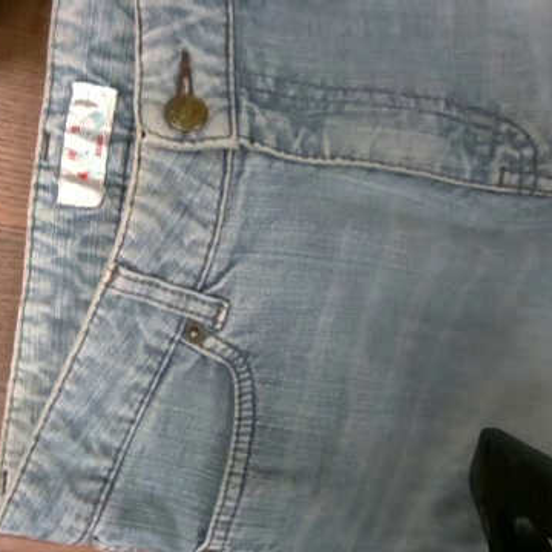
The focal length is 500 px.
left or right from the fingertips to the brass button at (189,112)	left
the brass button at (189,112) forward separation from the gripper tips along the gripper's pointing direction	15.0 centimetres
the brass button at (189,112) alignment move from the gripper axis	left: 1.9 centimetres, up: 4.2 centimetres
